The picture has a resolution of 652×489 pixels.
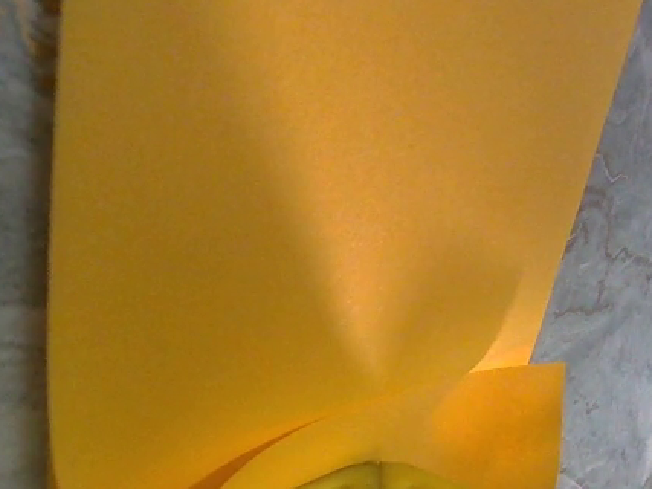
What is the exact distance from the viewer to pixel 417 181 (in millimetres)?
81

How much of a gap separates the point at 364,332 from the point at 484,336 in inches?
1.46

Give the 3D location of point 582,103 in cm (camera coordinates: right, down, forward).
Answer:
(4.9, -2.7, 11.2)

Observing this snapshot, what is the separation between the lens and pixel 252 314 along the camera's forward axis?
0.216ft

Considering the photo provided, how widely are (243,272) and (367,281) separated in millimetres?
21

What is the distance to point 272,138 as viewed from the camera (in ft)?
0.201

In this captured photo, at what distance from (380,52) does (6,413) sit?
0.170 ft

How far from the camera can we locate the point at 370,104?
0.070 meters

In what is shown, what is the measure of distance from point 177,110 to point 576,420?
0.170 meters

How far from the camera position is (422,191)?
0.082m

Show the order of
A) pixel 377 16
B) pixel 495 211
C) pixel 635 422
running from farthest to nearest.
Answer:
pixel 635 422
pixel 495 211
pixel 377 16

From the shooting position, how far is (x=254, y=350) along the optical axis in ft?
0.222

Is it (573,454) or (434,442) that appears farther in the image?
(573,454)

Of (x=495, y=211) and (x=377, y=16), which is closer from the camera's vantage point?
(x=377, y=16)

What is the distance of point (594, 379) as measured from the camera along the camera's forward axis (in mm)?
181

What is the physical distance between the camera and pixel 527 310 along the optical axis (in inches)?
4.69

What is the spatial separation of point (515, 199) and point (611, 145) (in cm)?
4.6

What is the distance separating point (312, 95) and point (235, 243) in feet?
0.057

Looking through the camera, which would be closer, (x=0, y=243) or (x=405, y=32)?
(x=0, y=243)

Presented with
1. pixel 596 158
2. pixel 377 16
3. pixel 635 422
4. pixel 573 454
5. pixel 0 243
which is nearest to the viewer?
pixel 0 243

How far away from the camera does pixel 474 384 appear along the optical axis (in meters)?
0.110

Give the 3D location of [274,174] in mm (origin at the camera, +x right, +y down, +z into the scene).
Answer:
(-5, -7, 63)

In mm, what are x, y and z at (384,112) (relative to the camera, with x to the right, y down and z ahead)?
(7, -16, 72)
